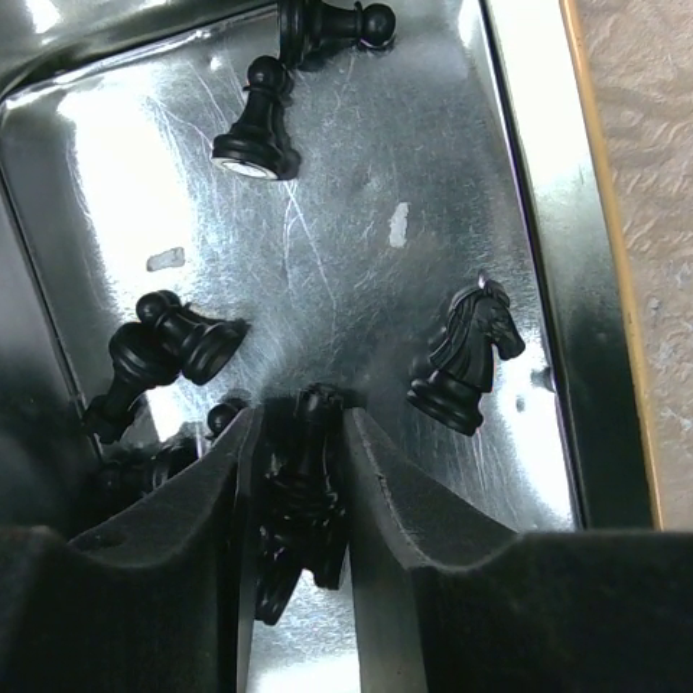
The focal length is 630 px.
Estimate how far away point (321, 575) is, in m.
0.153
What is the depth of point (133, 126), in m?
0.140
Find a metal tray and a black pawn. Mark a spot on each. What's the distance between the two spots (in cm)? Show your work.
Metal tray: pixel (28, 114), depth ≈ 14.1 cm
Black pawn: pixel (197, 338), depth ≈ 14.2 cm
Gap across the image ≈ 6.4 cm
Depth gap = 14.2 − 14.1 = 0.1 cm
Straight-line distance = √(gap across the image² + depth gap²) = √(6.4² + 0.1²) = 6.4 cm
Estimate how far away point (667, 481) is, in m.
0.151
